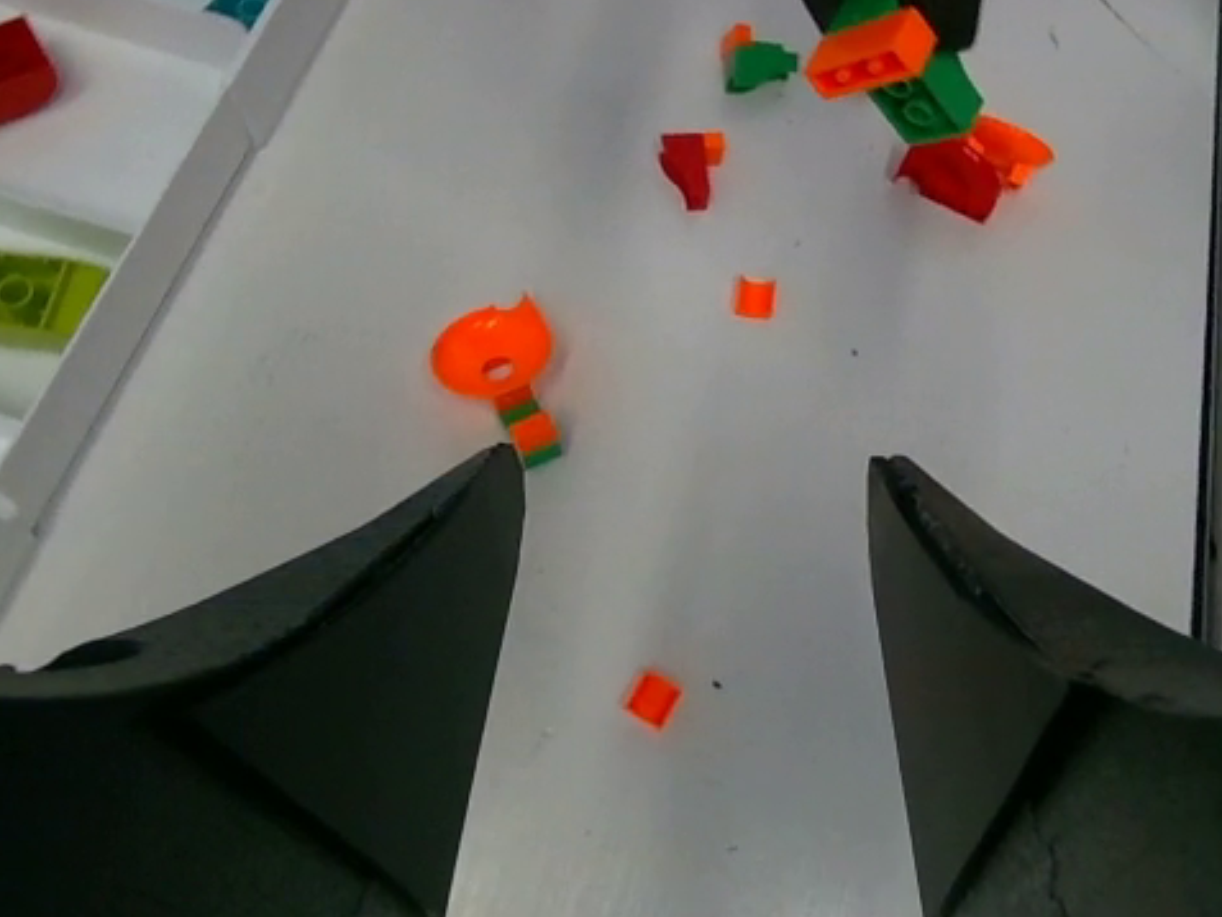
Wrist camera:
Q: I'd like to know the width of the orange brick at 879,52. In millimetres, please. A rough figure will do.
A: 12 millimetres
Q: Figure out whether the white tray or the orange brick at 879,52 is nearer the camera.
(A) the white tray
(B) the orange brick
A: B
Q: What is the length of the orange brick at 879,52 at its widest or tallest, whichever is longer?
(A) 44 millimetres
(B) 25 millimetres
A: B
